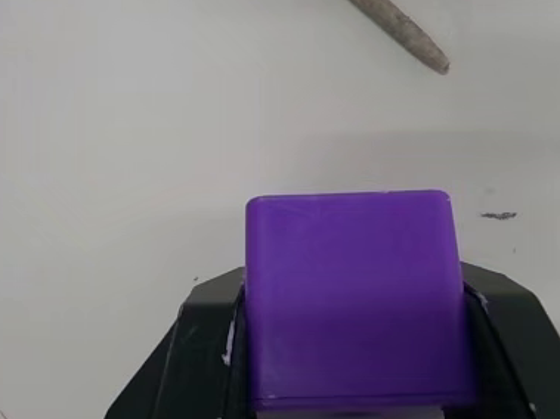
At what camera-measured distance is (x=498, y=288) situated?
0.08 meters

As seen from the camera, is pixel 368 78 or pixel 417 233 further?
pixel 368 78

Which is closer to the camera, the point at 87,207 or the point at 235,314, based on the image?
the point at 235,314

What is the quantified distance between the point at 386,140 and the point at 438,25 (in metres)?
0.03

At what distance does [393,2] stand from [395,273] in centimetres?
8.1

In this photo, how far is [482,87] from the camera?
123 millimetres

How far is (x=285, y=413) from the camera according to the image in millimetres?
73

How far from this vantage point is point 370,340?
0.07 meters

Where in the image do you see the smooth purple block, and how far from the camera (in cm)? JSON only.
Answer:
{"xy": [356, 294], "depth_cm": 7.6}

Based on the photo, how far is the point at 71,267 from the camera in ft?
0.36

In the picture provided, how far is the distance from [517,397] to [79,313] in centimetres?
7.8

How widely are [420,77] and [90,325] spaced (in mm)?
85

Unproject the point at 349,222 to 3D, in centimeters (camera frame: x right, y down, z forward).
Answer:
(1.0, 0.2, 8.0)

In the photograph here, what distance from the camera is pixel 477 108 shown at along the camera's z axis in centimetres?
12.1

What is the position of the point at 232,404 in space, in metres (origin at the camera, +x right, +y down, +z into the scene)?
(-0.005, 0.022, 0.065)

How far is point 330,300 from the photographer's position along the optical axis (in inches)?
2.98

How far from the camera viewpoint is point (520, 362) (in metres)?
0.06
